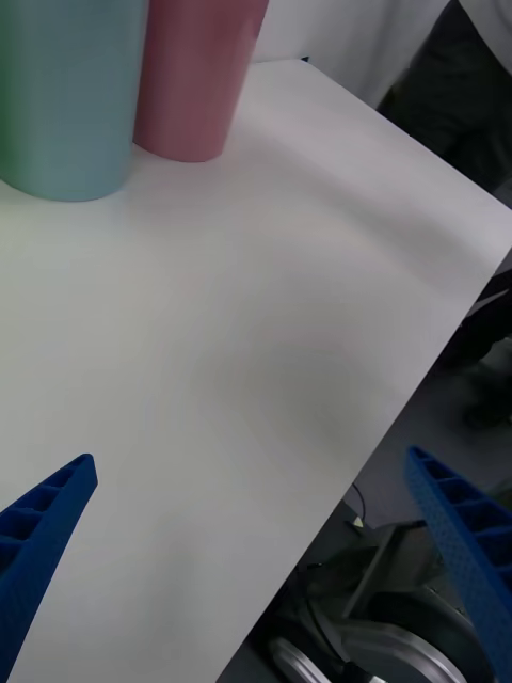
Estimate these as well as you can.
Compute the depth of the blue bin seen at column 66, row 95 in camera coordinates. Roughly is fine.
36 cm.

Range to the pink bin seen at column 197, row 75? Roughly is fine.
47 cm.

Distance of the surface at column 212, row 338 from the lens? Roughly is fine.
41 cm.

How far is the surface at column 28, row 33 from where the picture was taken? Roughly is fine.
31 cm.

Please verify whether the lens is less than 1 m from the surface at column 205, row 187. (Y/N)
Y.

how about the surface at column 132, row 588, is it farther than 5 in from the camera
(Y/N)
Y.

